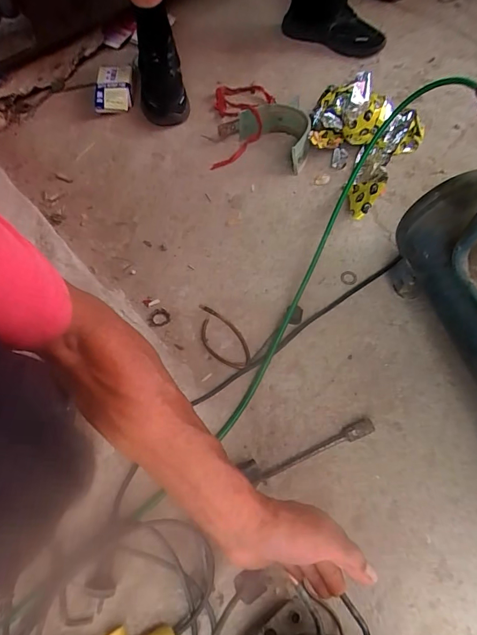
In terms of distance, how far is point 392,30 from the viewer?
1037 mm

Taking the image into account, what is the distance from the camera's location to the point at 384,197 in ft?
2.493

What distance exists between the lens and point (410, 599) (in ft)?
1.507

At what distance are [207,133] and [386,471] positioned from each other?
775 millimetres

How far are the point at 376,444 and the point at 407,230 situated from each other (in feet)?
1.050

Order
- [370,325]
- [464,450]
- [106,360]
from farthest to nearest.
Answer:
[370,325], [464,450], [106,360]

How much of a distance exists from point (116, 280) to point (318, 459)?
0.468 metres

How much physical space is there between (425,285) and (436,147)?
0.430 m

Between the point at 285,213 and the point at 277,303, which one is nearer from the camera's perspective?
the point at 277,303

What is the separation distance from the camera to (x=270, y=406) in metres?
0.571

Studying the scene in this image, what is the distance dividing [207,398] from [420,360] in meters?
0.344

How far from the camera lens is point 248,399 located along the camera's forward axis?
55.8 centimetres

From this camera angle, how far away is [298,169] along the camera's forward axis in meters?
0.787

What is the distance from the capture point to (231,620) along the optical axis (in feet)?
1.489

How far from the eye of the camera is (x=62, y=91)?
3.344ft

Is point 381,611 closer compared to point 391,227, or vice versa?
point 381,611

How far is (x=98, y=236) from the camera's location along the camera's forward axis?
75.4 centimetres

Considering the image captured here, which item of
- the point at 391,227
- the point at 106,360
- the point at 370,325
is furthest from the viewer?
the point at 391,227

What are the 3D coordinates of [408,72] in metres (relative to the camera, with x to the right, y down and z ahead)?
(0.430, -0.621, 0.947)

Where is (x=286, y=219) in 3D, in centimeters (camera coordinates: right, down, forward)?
(9.5, -19.4, 74.4)

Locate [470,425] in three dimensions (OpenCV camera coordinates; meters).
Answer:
(0.338, 0.157, 0.546)

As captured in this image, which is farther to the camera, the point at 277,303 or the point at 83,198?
the point at 83,198

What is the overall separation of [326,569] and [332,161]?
2.393 feet
